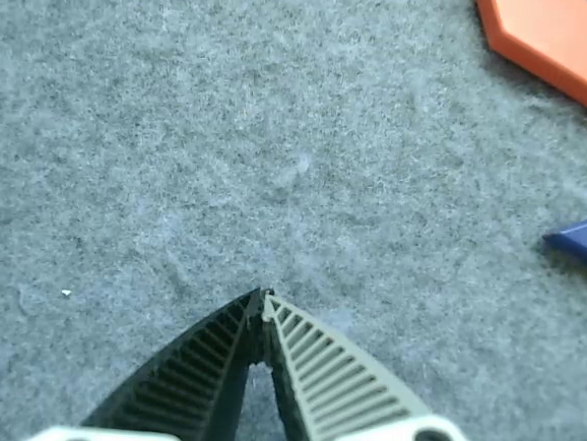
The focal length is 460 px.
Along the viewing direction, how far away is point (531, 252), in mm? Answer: approx. 164 millimetres
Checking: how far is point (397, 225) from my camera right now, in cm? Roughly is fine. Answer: approx. 17 centimetres
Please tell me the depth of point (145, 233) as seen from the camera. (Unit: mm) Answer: approx. 164 millimetres
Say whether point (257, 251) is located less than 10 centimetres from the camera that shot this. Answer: no
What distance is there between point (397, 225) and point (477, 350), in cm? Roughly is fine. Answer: approx. 5 centimetres
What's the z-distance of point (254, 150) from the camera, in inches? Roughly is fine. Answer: approx. 7 inches
